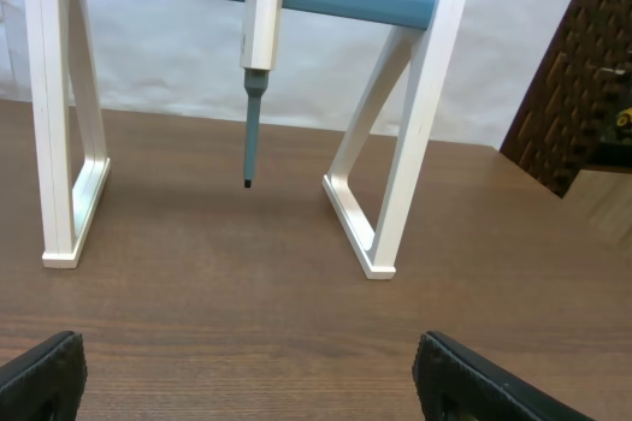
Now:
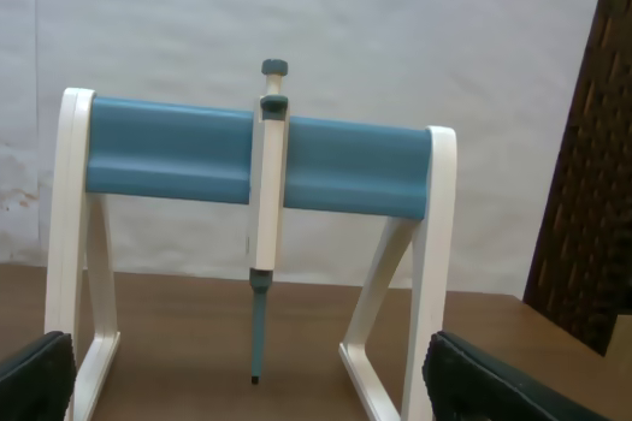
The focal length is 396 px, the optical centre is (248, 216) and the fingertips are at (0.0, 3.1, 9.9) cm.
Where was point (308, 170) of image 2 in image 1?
out of view
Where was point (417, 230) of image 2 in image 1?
[417, 46]
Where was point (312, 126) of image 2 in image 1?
out of view
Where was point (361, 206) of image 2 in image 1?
[365, 11]
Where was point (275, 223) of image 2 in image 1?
[273, 17]
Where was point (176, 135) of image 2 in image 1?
out of view
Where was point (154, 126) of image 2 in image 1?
out of view
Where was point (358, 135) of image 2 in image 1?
out of view
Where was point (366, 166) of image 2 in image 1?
out of view
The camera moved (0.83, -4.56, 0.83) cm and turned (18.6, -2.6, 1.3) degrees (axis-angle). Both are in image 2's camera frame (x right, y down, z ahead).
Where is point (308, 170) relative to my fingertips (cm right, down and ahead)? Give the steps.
Same point in image 1: out of view, so can't triangulate
Depth by eye ≈ 29.7 cm
Right of the camera = (x - centre x) · depth / focal length = (308 - 248) · 29.7 / 396 = 4.5 cm
Down from the camera = (y - centre y) · depth / focal length = (170 - 216) · 29.7 / 396 = -3.5 cm
Offset = (right, down, depth) - fingertips = (4.5, -3.5, 29.7) - (0.0, 3.1, 9.9) = (4.5, -6.6, 19.8) cm
If I closed now, would that point be between the fingertips? no
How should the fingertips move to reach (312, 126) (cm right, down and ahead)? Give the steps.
Same point in image 1: out of view, so can't triangulate
Depth by eye ≈ 28.9 cm
Right of the camera = (x - centre x) · depth / focal length = (312 - 248) · 28.9 / 396 = 4.7 cm
Down from the camera = (y - centre y) · depth / focal length = (126 - 216) · 28.9 / 396 = -6.6 cm
Offset = (right, down, depth) - fingertips = (4.7, -6.6, 28.9) - (0.0, 3.1, 9.9) = (4.7, -9.7, 19.0) cm
If I closed now, would that point be between the fingertips? no
